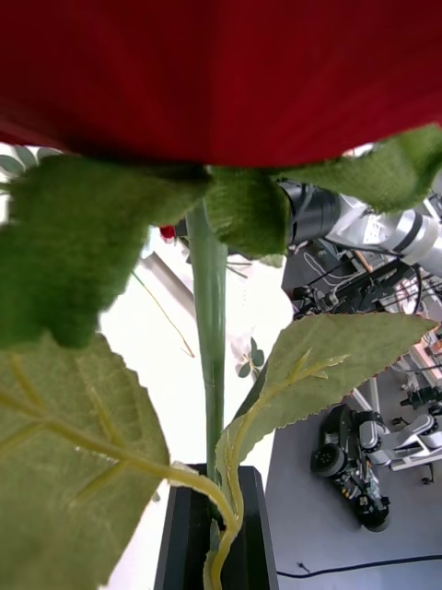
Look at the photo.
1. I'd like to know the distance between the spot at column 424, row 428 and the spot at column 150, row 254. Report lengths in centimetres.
208 cm
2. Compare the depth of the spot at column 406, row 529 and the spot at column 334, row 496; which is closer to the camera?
the spot at column 334, row 496
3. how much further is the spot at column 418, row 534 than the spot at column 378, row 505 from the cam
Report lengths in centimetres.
61 cm
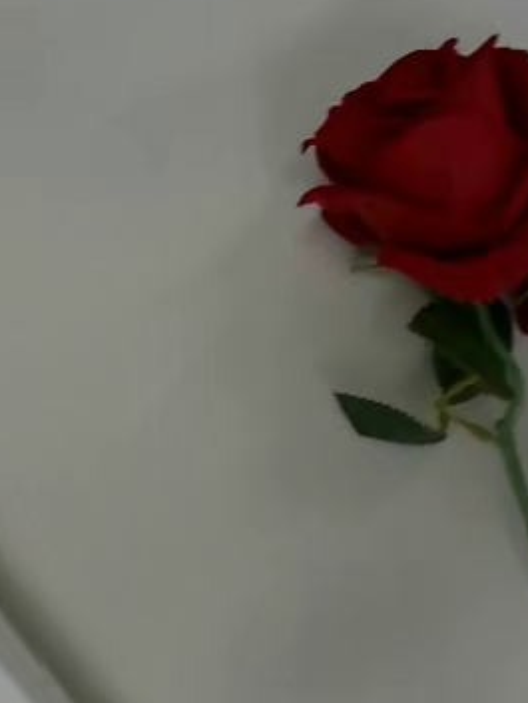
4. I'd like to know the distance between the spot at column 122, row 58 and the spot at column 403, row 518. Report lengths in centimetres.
21 cm
